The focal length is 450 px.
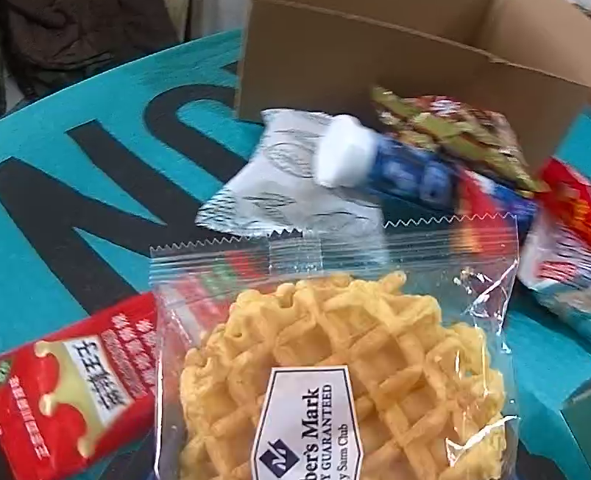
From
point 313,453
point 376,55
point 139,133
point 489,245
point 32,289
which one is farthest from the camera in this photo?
point 139,133

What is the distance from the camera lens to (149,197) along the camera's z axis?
0.233 metres

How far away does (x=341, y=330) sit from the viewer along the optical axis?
9.5 cm

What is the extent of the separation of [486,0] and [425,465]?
0.491 metres

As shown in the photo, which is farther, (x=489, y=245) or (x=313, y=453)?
(x=489, y=245)

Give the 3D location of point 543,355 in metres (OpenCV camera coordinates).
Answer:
(0.127, 0.057, 0.202)

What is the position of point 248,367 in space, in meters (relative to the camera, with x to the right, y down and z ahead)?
(-0.010, 0.027, 0.093)

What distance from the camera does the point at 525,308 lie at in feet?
0.723

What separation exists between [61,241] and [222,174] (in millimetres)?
97

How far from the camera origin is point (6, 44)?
0.566 meters

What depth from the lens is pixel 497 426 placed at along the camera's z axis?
8.2 centimetres

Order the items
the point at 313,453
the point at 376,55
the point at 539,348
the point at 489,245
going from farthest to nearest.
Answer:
the point at 376,55 → the point at 539,348 → the point at 489,245 → the point at 313,453

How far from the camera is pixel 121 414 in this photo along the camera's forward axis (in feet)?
0.478

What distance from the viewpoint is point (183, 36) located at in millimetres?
935

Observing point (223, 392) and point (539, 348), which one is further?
point (539, 348)

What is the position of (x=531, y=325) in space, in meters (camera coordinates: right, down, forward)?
(0.125, 0.043, 0.214)

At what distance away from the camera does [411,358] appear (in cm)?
8.9

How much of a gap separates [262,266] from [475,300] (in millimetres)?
55

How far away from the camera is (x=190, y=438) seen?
0.285ft

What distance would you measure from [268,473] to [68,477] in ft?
0.324

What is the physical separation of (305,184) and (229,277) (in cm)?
9.9

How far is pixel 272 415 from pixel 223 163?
197 millimetres
